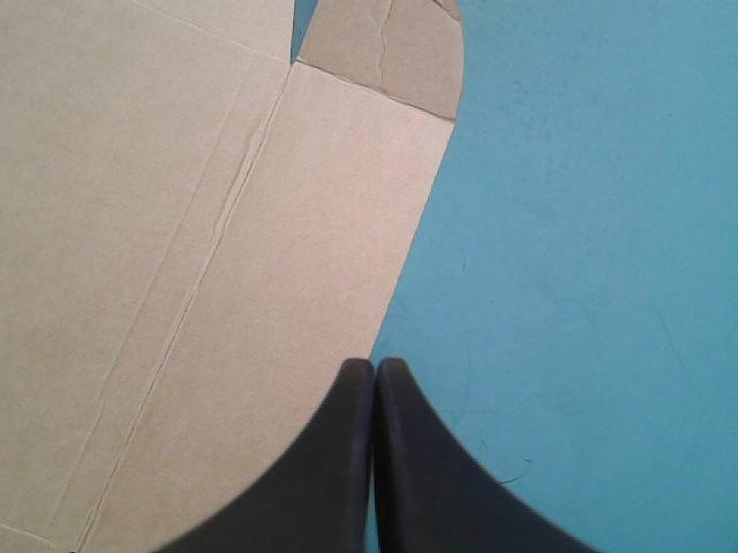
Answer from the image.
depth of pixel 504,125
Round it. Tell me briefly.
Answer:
In camera coordinates, pixel 504,125 has a depth of 0.33 m.
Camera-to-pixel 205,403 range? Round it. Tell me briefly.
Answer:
The estimated depth of pixel 205,403 from the camera is 0.29 m.
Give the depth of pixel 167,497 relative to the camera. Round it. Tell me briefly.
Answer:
Relative to the camera, pixel 167,497 sits at a depth of 0.28 m.
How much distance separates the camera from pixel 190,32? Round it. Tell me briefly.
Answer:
Pixel 190,32 lies at roughly 0.33 m from the camera.
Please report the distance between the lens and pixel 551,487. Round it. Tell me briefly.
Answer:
From the lens, pixel 551,487 is about 0.30 m away.
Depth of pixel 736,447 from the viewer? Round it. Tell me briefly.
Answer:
Pixel 736,447 sits 0.31 m from the camera.
